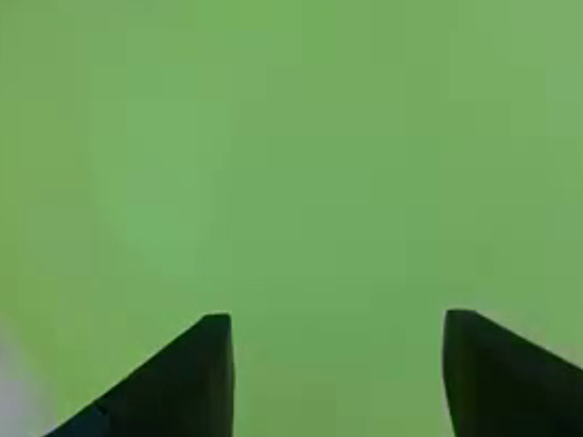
How far away from the viewer does the spot at (x=252, y=145) sit (cm)?
Answer: 25.9 cm
Tell me how far it is between the spot at (x=252, y=145) and the spot at (x=357, y=130). Give it in cm.
Answer: 4.0 cm
Work out how much farther the spot at (x=348, y=315) lies from the camera than the spot at (x=557, y=433) does. Give it in cm.
Answer: 18.4 cm
I want to know how far the spot at (x=27, y=217) is from the camera. Give it in cm.
Answer: 24.1 cm
Estimate the camera's range to the spot at (x=520, y=247). Give it in cm.
Answer: 27.0 cm
How far away from the viewer does the spot at (x=357, y=130) sit (cm)?
Answer: 26.7 cm
